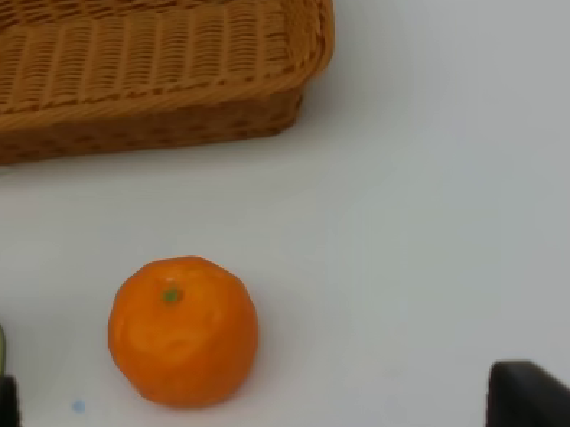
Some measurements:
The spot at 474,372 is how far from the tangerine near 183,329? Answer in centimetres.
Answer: 14.1 cm
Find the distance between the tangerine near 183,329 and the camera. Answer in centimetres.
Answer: 38.9 cm
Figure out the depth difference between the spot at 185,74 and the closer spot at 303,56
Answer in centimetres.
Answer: 7.9 cm
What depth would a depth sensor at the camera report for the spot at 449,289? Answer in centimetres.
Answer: 45.6 cm
